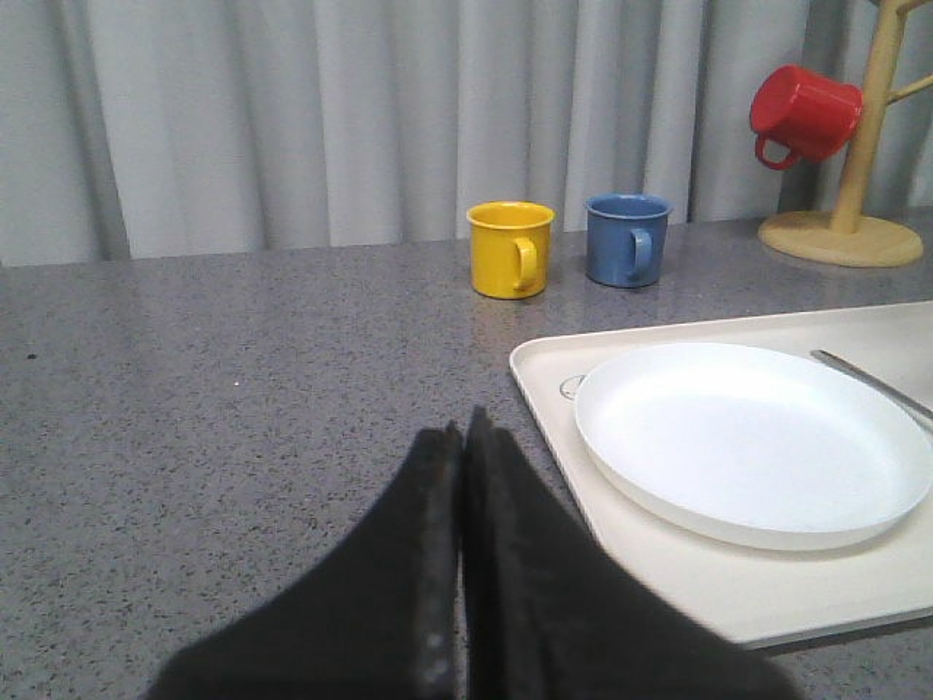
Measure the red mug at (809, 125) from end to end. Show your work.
Real span ≈ 9.7 cm
Edge pixels: (751, 105), (847, 139)
Apparent span = √((847 − 751)² + (139 − 105)²) = 102 px
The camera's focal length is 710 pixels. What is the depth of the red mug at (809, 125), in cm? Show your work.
Depth = focal length × real span / apparent span = 710 × 9.7 / 102 = 67.5 cm
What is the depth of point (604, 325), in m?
0.576
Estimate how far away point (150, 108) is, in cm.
68.6
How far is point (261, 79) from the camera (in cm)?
71.2
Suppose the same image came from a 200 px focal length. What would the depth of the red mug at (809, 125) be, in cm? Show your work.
Depth = focal length × real span / apparent span = 200 × 9.7 / 102 = 19.0 cm
